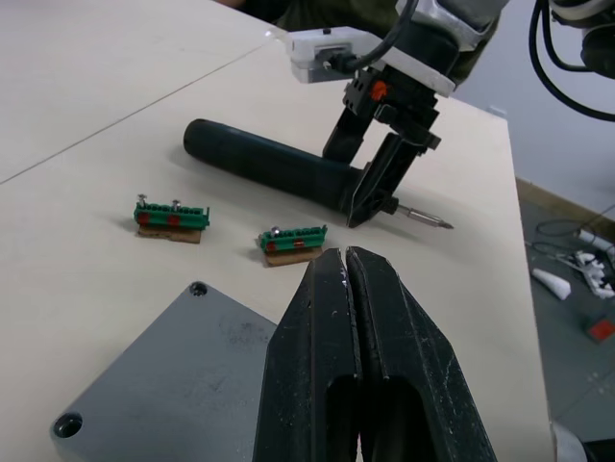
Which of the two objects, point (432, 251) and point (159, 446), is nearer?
point (159, 446)

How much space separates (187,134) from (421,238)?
8.31 inches

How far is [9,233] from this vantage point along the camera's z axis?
221mm

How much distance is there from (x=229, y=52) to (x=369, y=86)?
1.068ft

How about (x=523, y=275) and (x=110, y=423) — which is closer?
(x=110, y=423)

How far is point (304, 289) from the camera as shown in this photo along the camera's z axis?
75 mm

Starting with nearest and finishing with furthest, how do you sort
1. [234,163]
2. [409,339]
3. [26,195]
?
[409,339] < [26,195] < [234,163]

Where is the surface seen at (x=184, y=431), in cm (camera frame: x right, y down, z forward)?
(-4.2, 6.8, 12.7)

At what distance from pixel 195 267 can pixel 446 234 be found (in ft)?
0.720

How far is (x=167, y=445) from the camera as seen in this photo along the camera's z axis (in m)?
0.123

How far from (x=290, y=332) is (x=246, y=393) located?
0.090m

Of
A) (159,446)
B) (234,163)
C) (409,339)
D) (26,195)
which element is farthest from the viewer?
(234,163)

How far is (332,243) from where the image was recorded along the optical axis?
288 mm

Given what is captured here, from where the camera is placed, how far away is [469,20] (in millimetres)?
248

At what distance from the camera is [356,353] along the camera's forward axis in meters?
0.060

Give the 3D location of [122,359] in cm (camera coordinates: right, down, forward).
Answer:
(-6.9, 4.8, 13.9)

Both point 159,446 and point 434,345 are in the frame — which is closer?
point 434,345

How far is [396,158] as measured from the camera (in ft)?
0.901

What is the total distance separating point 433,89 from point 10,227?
28.3cm

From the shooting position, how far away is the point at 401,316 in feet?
0.219

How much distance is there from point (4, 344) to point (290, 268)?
0.160 metres

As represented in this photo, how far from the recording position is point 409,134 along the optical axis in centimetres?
26.2

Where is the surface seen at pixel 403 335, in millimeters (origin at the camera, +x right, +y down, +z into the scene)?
(16, 17, 63)
